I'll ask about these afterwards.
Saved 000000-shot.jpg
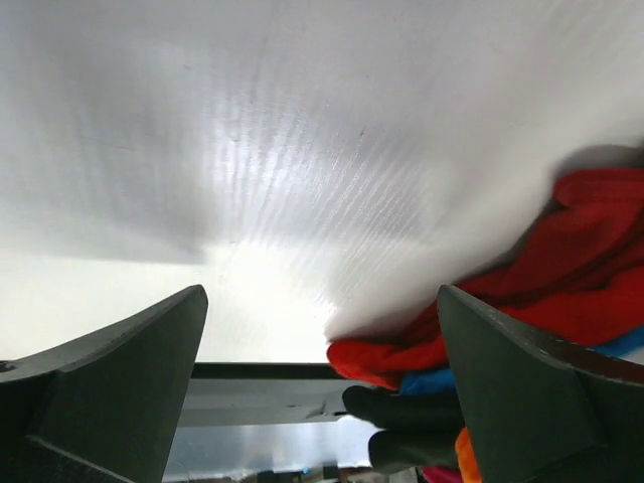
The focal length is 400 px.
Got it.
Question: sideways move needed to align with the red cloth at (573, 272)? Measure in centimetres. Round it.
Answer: About 11 cm to the right.

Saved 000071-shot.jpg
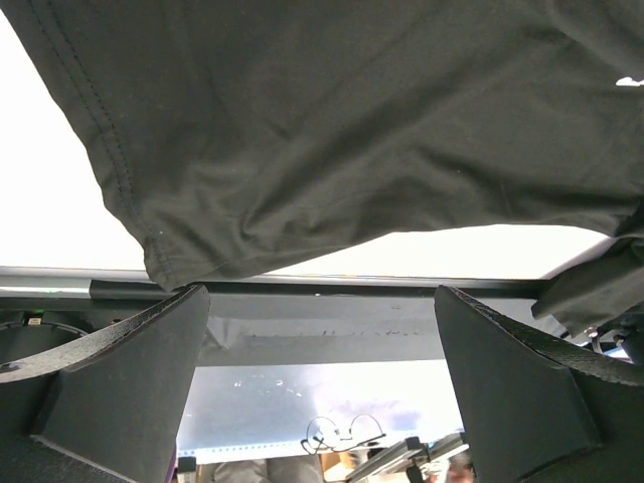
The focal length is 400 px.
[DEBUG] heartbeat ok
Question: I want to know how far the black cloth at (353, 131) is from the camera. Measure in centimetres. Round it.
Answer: About 19 cm from the camera.

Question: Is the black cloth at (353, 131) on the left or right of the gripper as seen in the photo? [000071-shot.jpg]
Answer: My answer: right.

